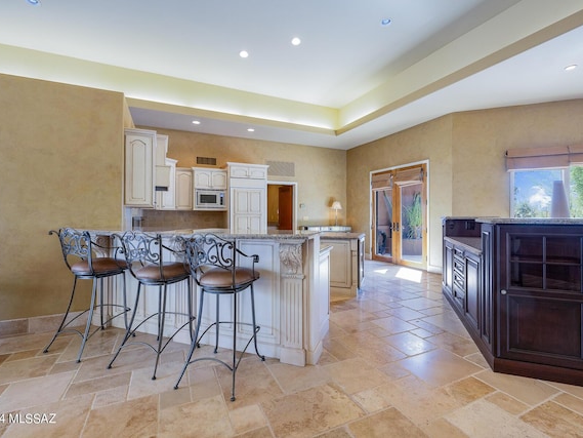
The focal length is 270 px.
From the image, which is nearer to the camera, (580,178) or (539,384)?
(539,384)

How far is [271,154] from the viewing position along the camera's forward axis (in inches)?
294

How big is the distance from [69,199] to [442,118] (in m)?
6.42

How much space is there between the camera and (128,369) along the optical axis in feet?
7.24

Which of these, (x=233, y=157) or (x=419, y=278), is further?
(x=233, y=157)

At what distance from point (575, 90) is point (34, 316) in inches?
321

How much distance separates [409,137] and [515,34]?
2.97m

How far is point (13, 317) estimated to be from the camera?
9.64ft

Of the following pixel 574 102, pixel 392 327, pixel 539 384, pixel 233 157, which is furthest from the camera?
pixel 233 157

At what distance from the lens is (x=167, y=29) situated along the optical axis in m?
3.97

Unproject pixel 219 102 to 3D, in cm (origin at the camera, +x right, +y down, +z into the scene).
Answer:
(-154, -252, 585)

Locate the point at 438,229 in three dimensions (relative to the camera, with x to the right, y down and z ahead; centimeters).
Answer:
(315, 22, 574)

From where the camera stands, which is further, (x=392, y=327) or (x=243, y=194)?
(x=243, y=194)

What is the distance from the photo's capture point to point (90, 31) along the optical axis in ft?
13.2

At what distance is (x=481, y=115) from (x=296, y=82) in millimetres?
3681

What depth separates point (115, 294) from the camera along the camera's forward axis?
3.11 metres

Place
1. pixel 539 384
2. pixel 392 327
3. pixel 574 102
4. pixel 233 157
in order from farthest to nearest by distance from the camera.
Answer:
1. pixel 233 157
2. pixel 574 102
3. pixel 392 327
4. pixel 539 384

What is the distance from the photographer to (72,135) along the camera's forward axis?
3142 mm

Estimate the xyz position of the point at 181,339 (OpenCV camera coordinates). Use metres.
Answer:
(-1.08, 1.18, 2.69)

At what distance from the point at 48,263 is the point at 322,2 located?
446 centimetres

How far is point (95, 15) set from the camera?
12.1 ft

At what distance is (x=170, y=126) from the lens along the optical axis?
621cm

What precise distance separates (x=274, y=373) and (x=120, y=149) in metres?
3.06
